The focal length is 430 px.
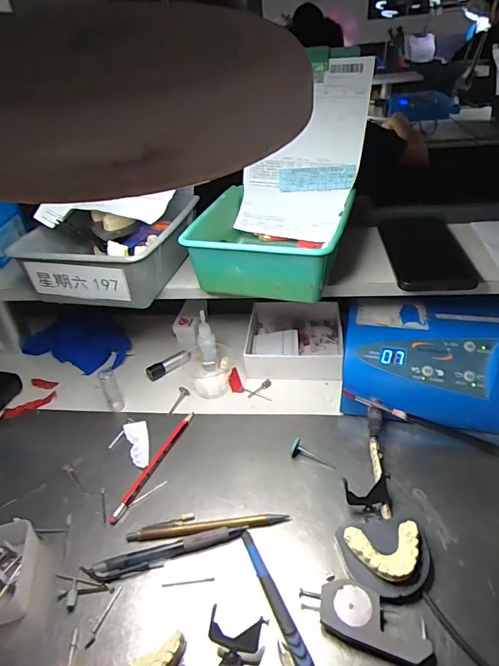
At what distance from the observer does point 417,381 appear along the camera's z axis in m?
0.46

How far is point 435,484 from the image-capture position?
1.338ft

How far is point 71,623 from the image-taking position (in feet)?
1.10

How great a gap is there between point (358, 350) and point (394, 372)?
1.75 inches

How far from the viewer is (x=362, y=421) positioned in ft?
1.58

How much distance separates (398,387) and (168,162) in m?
0.38

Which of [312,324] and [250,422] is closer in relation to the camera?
[250,422]

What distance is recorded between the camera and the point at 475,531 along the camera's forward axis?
37.3 cm

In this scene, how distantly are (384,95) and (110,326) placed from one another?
5.654 ft

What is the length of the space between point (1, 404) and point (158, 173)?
482 millimetres

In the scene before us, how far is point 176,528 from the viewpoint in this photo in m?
0.39

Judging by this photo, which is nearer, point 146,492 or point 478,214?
point 146,492

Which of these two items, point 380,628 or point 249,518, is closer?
point 380,628

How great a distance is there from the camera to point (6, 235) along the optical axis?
54.5 centimetres

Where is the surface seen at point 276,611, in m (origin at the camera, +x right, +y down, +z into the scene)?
(0.021, 0.213, 0.325)

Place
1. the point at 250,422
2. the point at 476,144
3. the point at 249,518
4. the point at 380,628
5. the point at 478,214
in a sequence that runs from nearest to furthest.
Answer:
the point at 380,628, the point at 249,518, the point at 250,422, the point at 478,214, the point at 476,144

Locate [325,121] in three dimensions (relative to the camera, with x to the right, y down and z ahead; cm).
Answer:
(9.0, -24.8, 50.0)

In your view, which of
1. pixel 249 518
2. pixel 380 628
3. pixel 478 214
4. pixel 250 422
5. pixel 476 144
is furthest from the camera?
pixel 476 144

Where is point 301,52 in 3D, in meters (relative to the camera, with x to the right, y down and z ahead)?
(0.029, -0.156, 0.237)

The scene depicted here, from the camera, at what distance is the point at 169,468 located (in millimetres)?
445

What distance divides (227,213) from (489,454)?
0.40 m

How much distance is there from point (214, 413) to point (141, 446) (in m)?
0.09

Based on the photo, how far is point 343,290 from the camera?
0.46m
